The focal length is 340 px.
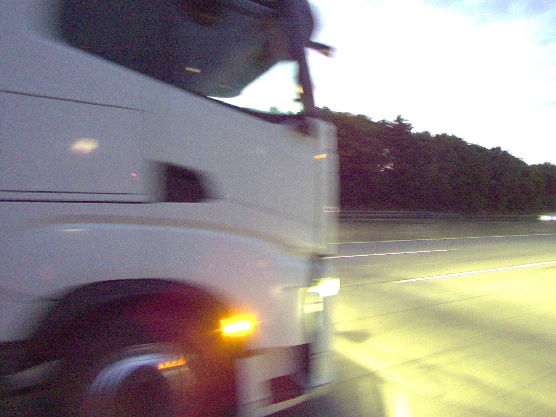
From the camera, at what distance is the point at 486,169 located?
205 ft

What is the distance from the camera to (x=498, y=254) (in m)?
11.9

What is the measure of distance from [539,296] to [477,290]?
1.02 meters

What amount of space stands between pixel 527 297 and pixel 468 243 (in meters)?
10.9

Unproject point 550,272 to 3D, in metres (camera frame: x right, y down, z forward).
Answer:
(7.07, 1.60, 8.42)

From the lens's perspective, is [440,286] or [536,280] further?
[536,280]

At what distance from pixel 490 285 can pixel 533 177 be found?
81.3 meters

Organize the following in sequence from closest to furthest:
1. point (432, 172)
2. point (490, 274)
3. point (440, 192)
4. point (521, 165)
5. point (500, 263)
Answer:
point (490, 274), point (500, 263), point (432, 172), point (440, 192), point (521, 165)

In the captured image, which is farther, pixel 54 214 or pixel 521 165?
pixel 521 165

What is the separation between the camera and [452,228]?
788 inches

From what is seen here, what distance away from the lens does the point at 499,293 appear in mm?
6130

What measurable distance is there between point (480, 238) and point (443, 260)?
10.6 metres

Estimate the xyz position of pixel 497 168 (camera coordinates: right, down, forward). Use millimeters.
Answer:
(43410, -7532, 64815)

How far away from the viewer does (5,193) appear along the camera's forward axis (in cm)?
162

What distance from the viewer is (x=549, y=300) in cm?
565

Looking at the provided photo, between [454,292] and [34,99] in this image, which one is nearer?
[34,99]

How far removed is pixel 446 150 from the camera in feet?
187

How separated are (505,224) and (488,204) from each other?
164 ft

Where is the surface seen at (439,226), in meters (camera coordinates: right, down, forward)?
(9.44, 0.98, 19.42)

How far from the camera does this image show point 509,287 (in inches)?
262

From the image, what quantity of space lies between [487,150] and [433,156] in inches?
806

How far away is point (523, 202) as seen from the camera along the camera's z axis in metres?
71.3

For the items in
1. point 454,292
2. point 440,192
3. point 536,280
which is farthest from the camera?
point 440,192
